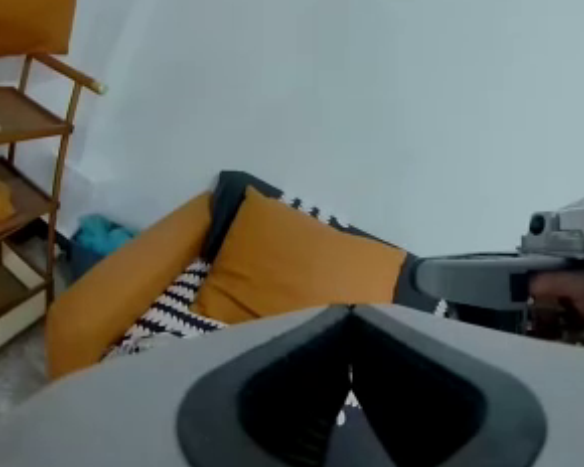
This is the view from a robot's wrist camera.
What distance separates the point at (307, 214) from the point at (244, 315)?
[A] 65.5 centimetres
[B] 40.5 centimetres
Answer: B
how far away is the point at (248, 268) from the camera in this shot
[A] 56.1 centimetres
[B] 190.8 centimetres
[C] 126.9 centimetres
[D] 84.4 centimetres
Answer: D
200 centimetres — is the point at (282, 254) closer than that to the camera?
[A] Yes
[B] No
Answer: A
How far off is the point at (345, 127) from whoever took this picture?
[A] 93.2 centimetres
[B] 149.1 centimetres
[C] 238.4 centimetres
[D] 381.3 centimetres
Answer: A
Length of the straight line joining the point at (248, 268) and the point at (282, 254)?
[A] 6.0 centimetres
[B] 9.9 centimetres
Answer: B
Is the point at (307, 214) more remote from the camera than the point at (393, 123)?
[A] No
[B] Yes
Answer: B
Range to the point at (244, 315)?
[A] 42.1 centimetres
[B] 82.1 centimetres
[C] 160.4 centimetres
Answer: B
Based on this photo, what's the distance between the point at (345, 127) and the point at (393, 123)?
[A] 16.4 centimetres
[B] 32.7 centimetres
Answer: A
